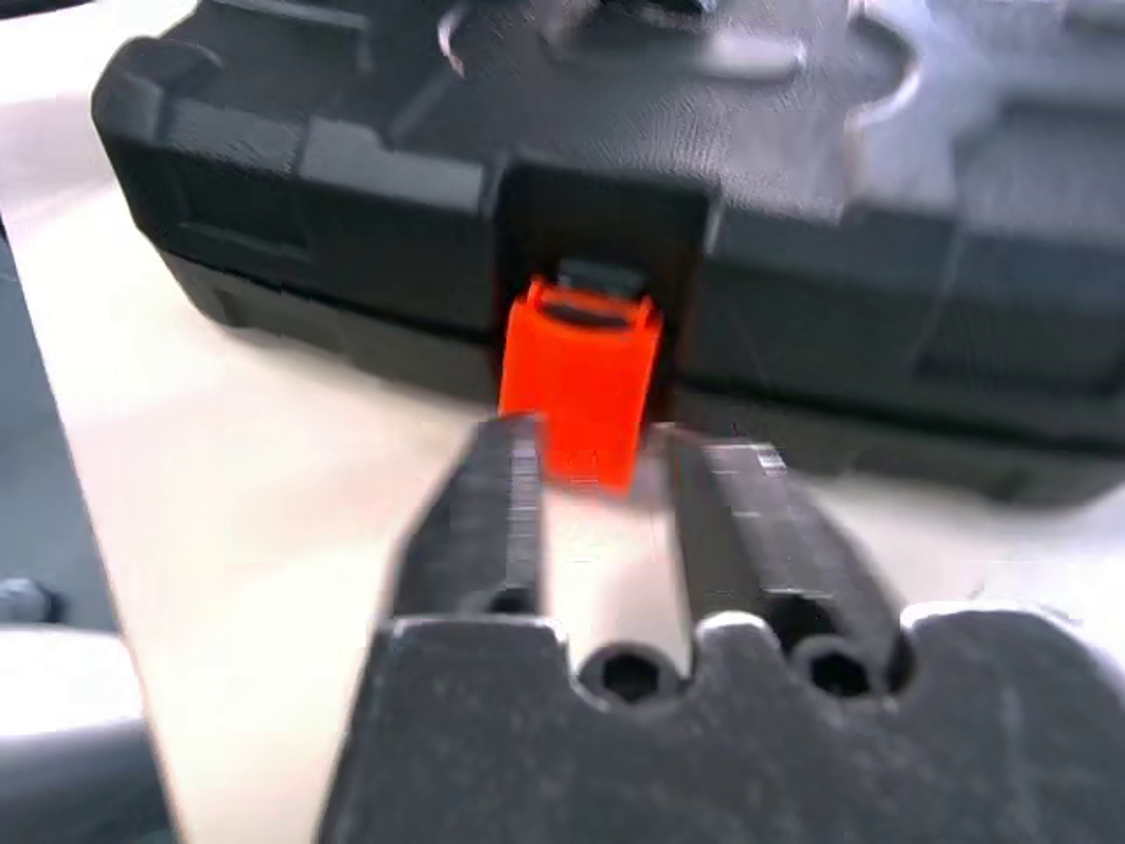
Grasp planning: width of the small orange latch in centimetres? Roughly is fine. 3 centimeters
